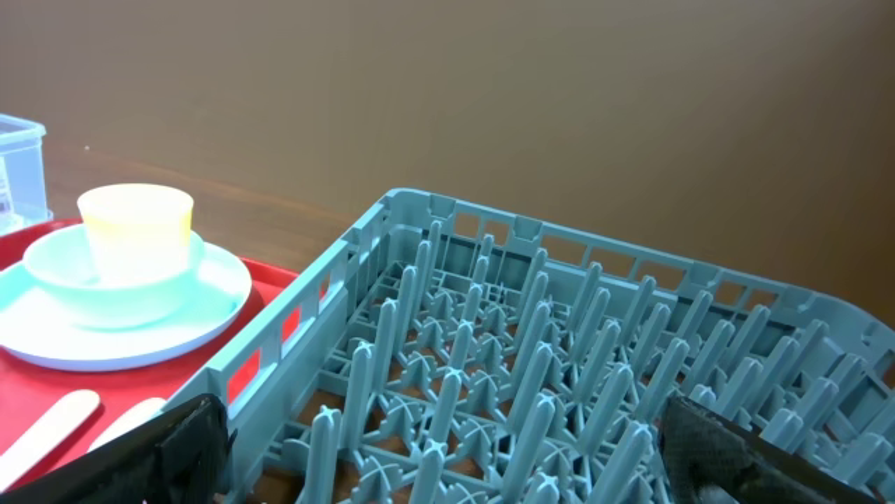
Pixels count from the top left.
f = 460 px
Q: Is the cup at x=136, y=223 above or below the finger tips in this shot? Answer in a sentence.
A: In the shot, the cup at x=136, y=223 is above the finger tips.
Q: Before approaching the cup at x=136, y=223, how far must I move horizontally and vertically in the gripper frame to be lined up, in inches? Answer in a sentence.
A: The in-plane displacement from the gripper axis to the cup at x=136, y=223 amounts to 8.8 inches left and 1.8 inches down.
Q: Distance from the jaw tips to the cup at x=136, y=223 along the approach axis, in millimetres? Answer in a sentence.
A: Counting only the direction the gripper points, the cup at x=136, y=223 is ahead of the jaw tips by 232 millimetres.
